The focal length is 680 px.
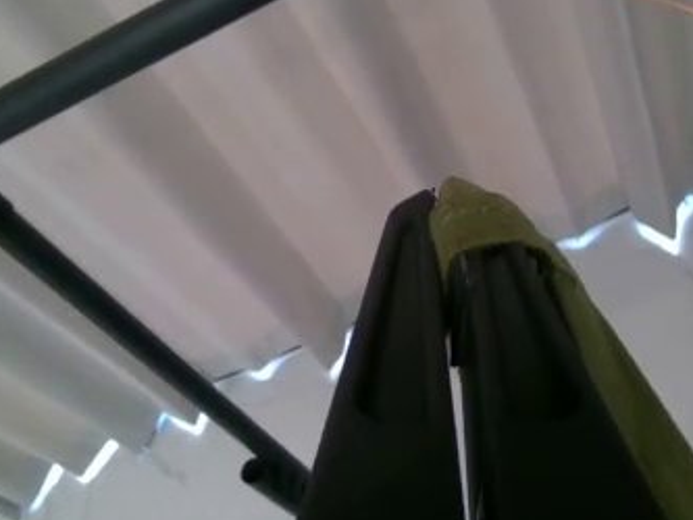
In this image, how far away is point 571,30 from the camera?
3.684 ft

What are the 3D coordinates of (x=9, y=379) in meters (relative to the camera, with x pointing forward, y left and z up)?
(1.510, 0.723, -0.257)

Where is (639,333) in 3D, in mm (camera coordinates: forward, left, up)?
(1301, -580, -145)

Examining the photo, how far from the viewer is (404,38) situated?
3.616 ft

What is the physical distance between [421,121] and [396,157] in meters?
0.085

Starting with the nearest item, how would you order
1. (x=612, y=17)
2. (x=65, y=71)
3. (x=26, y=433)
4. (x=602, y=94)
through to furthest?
(x=65, y=71) < (x=612, y=17) < (x=602, y=94) < (x=26, y=433)

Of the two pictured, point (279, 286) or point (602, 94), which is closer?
point (602, 94)

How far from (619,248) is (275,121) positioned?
2.597 ft

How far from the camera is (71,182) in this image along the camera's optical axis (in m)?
1.214

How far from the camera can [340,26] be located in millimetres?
1053

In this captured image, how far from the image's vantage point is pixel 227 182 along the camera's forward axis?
1.271 m

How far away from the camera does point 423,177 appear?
4.241ft

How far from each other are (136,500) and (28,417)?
0.315 metres

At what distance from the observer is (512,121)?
1.247 m

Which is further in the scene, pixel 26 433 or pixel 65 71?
pixel 26 433

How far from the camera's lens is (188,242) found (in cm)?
132.6

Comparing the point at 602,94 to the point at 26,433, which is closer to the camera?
the point at 602,94

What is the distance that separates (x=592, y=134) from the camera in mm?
1297

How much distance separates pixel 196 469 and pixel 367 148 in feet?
2.849

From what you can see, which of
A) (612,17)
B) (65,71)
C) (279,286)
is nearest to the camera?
(65,71)

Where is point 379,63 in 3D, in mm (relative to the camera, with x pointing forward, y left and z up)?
(1112, -59, 330)

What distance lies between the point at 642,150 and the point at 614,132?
2.50 inches

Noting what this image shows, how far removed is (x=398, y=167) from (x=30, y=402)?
39.24 inches
